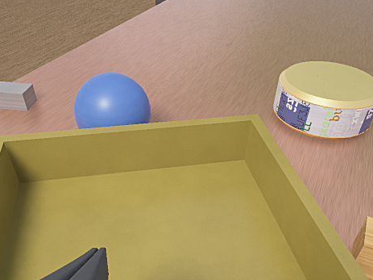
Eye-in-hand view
Operator: What move in the plane at right angles to the fingers makes the tool tip face the can head-on? (Unit: centimetres)
Robot: 14.3 cm right and 4.8 cm up
Operator: Which way is the block at column 13, row 95, left or right of the gripper jaws?
Robot: left
Operator: How far is the ball beyond where the jaws currently end, along the gripper axis? (Unit: centimetres)
Robot: 12.7 cm
Operator: The ball relative to the end effector axis, up/down, as seen from the wrist camera? (Unit: centimetres)
Robot: 4.8 cm up
Operator: By how much should the gripper move forward to bring its tips level with the block at column 13, row 95? (Unit: centimetres)
Robot: 20.6 cm
